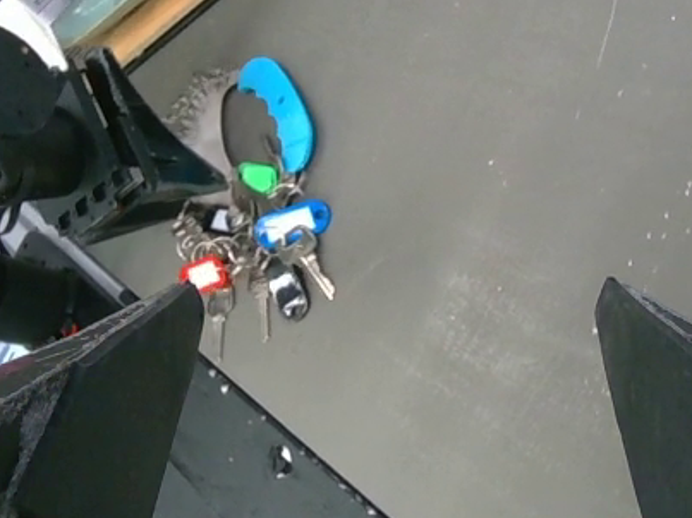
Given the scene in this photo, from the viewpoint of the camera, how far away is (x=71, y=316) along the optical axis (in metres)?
0.544

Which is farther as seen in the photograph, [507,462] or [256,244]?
[256,244]

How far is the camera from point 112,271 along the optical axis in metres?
0.555

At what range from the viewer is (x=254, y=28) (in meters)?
0.530

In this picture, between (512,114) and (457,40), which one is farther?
(457,40)

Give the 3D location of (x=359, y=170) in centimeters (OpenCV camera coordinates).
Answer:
(0.9, -5.7, 42.7)

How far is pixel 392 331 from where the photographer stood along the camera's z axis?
383 millimetres

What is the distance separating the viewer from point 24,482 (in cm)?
8.8

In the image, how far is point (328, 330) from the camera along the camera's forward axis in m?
0.410

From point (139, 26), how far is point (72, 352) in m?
0.565

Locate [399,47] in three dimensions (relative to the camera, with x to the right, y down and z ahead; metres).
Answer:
(0.035, -0.140, 0.435)

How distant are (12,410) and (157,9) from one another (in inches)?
22.72

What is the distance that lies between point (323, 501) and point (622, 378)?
280 mm

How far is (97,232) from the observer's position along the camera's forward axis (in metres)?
0.441

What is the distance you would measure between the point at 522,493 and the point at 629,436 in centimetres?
20.6

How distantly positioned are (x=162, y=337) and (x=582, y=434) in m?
0.235

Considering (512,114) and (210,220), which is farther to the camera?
(210,220)

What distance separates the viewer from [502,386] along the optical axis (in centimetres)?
33.6

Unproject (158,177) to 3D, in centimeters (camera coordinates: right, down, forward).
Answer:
(-11.1, -4.9, 41.1)

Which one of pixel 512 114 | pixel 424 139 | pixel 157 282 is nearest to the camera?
pixel 512 114

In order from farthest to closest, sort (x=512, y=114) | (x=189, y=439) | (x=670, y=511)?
(x=189, y=439)
(x=512, y=114)
(x=670, y=511)

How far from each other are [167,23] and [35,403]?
55.8 cm

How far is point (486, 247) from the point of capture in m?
0.360
